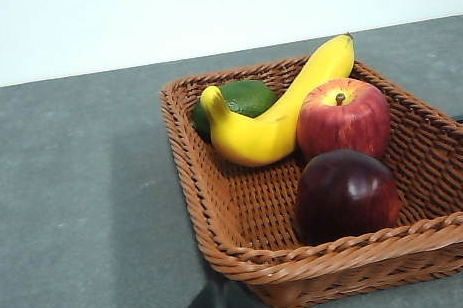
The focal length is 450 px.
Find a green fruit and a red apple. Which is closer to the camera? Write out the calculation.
Green fruit: at (245, 99), depth ≈ 40.6 cm
Red apple: at (343, 116), depth ≈ 32.4 cm
Compare the depths: 32.4 < 40.6
Closer to the camera: red apple
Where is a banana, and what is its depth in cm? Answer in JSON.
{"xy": [278, 111], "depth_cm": 38.4}
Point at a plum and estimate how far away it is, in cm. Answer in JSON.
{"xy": [347, 197], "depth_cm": 26.1}
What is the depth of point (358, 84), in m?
0.35
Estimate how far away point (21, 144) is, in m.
0.50
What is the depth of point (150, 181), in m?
0.41
